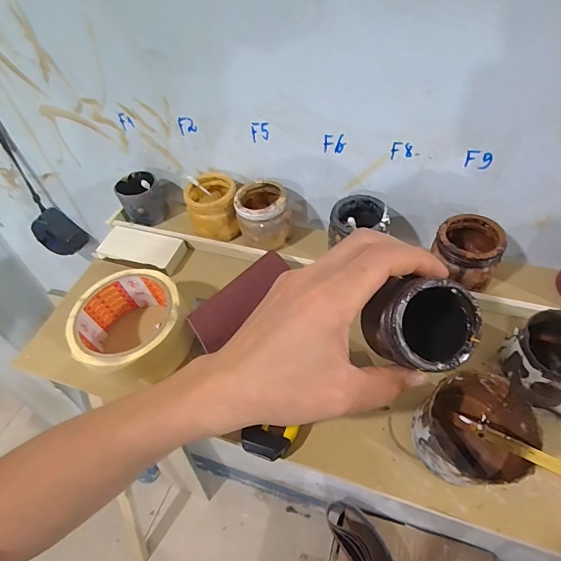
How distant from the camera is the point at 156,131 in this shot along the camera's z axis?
411 millimetres

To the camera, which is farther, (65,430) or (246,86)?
(246,86)

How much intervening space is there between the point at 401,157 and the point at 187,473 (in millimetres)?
1515

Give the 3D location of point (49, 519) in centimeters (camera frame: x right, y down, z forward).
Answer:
(-15.6, 16.2, 25.8)

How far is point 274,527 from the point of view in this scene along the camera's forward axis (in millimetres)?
1352

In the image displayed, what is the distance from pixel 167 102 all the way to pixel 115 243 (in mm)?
159

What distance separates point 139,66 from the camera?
36.6 cm

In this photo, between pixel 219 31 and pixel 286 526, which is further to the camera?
pixel 286 526

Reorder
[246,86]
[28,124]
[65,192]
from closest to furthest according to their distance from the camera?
[246,86], [28,124], [65,192]

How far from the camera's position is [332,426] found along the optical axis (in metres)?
0.294

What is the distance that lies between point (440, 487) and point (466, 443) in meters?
0.035

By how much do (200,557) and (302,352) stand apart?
4.842ft

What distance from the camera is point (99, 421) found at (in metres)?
0.264

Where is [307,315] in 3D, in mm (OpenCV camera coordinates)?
(14, 19, 208)

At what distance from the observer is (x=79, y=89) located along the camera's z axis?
409mm

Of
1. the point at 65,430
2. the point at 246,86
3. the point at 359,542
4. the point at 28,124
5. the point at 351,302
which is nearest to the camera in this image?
the point at 351,302

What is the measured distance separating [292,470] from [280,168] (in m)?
1.112

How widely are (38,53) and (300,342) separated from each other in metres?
0.420

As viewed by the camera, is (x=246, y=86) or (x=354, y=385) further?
(x=246, y=86)

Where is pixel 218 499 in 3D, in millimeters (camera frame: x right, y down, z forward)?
(-230, 814, 1420)

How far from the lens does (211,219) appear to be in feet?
1.305

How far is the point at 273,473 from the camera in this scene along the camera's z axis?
1.251m

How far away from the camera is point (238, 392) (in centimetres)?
21.6
